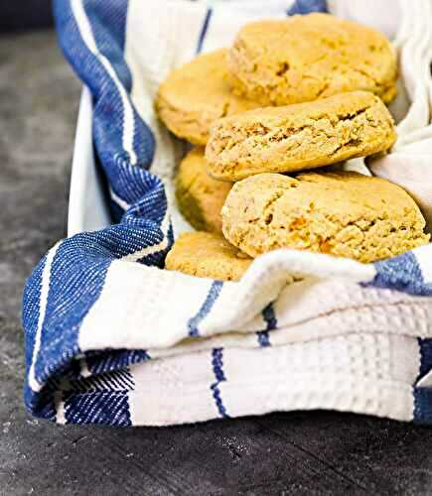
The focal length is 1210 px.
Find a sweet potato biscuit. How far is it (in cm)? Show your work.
Location: (324, 216)
Endpoints: (222, 210), (423, 220)
Span in the image = sqrt((423 - 222)**2 + (220 - 210)**2) = 201 px
Actual span ~ 6.3 cm
Distance from the camera = focal length * actual span / span in the image = 1210 * 6.3 / 201 = 37.9 cm
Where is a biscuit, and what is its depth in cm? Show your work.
Location: (299, 135)
Endpoints: (206, 153), (392, 119)
Span in the image = sqrt((392 - 206)**2 + (153 - 119)**2) = 189 px
Actual span ~ 6.2 cm
Distance from the camera = focal length * actual span / span in the image = 1210 * 6.2 / 189 = 39.7 cm
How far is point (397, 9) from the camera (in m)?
0.510
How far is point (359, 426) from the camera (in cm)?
37.2
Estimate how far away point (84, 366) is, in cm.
36.6
